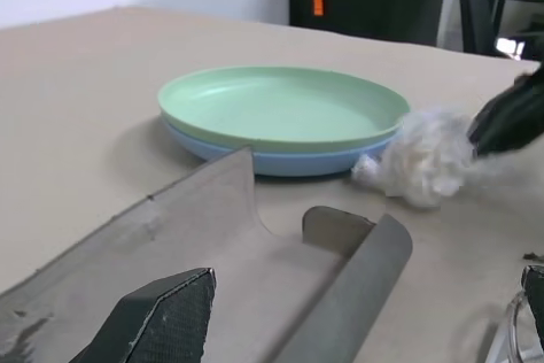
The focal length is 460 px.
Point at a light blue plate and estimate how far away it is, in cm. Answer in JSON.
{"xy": [296, 165], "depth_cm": 28.9}
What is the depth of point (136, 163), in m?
0.323
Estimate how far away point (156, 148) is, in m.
0.343
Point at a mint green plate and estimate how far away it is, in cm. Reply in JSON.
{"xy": [311, 114], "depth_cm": 39.2}
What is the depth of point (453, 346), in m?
0.195
